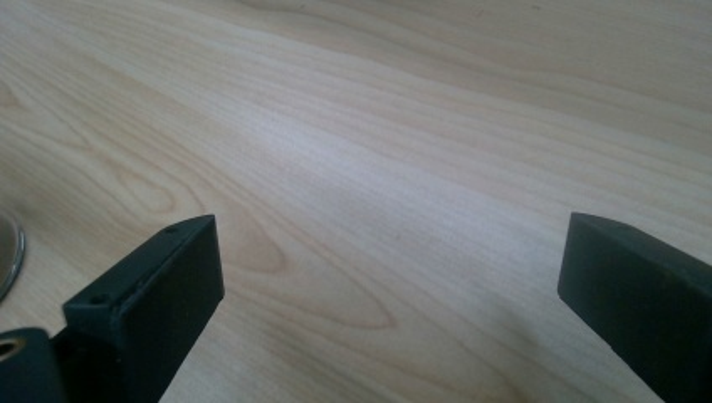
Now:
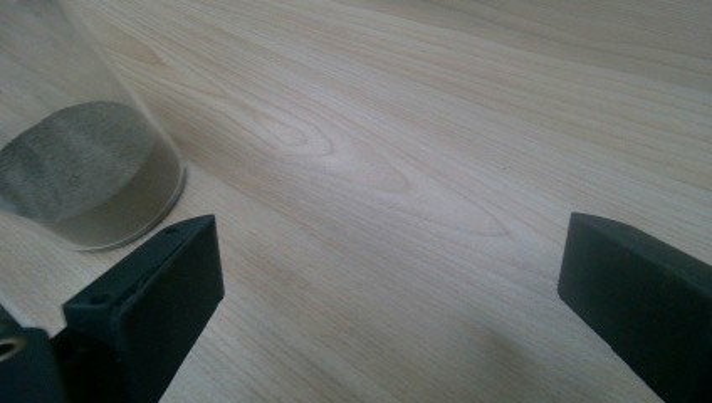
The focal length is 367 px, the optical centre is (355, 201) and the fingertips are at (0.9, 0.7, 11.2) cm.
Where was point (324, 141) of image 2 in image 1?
[195, 206]
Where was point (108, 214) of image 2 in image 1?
out of view
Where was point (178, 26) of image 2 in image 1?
[44, 55]
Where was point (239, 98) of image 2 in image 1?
[104, 150]
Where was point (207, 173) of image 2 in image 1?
[51, 253]
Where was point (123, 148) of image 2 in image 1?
out of view
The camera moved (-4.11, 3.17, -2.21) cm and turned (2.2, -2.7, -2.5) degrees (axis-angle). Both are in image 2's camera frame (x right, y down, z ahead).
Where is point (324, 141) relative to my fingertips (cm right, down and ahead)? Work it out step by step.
In image 1: (195, 206)
Lens distortion: small
Without the rotation = (195, 206) rotated by (-2.2, 2.7, 2.5) degrees = (215, 213)
Shift in x = 215 - 324 = -109 px
Pixels from centre = 215 - 355 = -140 px
Depth = (focal length * move right - pixels from centre * move ahead) / shift = (367 * (-4.11) - (-140) * (-2.21)) / (-109) = (-1508.37 - 309.4) / (-109) = -1817.77 / (-109) = 16.7 cm
Right of the camera = (x - centre x) * depth / focal length = (324 - 355) * 16.7 / 367 = -1.4 cm
Down from the camera = (y - centre y) * depth / focal length = (141 - 201) * 16.7 / 367 = -2.7 cm
From the fingertips = (right, down, depth) - fingertips = (-1.4, -2.7, 16.7) - (0.9, 0.7, 11.2) = (-2.3, -3.4, 5.5) cm
Would closing now pinch that exact spot? no
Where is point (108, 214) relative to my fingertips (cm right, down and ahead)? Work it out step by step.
In image 1: out of view, so can't triangulate
Depth by eye ~ 12.8 cm
Right of the camera = (x - centre x) * depth / focal length = (108 - 355) * 12.8 / 367 = -8.6 cm
Down from the camera = (y - centre y) * depth / focal length = (214 - 201) * 12.8 / 367 = 0.5 cm
From the fingertips = (right, down, depth) - fingertips = (-8.6, 0.5, 12.8) - (0.9, 0.7, 11.2) = (-9.5, -0.2, 1.6) cm
Would closing now pinch that exact spot? no
